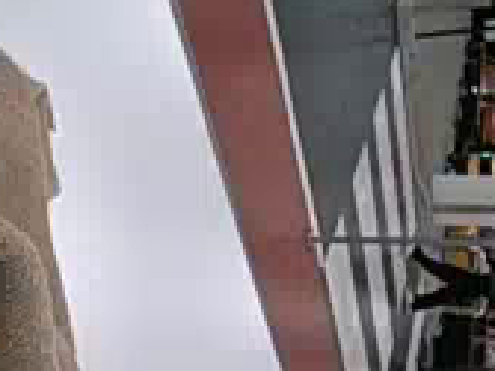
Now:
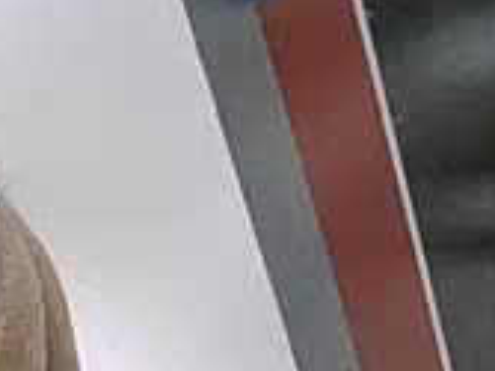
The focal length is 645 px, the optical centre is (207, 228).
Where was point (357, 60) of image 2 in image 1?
out of view
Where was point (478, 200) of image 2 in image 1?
out of view
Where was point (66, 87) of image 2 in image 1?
out of view
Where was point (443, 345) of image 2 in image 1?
[295, 130]
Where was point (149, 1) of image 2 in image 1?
out of view
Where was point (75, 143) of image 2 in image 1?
out of view
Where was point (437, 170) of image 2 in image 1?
out of view
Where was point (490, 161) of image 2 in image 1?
out of view
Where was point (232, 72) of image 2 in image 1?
out of view
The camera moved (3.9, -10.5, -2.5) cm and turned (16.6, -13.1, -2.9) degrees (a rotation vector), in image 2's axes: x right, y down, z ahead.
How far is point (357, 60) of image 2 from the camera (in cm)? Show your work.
Same point in image 1: out of view, so can't triangulate
Estimated depth ≈ 282.9 cm
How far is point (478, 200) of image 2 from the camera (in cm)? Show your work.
Same point in image 1: out of view, so can't triangulate
Estimated depth ≈ 414.5 cm
